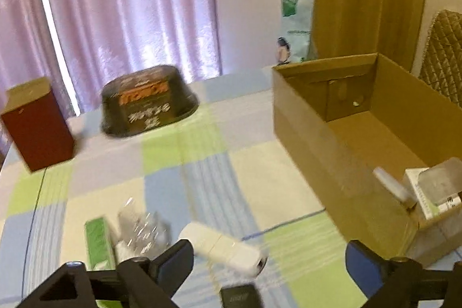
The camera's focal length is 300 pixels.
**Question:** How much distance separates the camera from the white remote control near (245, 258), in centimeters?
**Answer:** Around 33.4 cm.

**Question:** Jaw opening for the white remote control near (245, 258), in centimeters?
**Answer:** About 3.4 cm.

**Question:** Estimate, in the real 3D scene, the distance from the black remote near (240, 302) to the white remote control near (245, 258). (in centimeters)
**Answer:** Around 5.5 cm, point to point.

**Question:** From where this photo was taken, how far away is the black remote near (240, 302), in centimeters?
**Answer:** The depth is 29.3 cm.

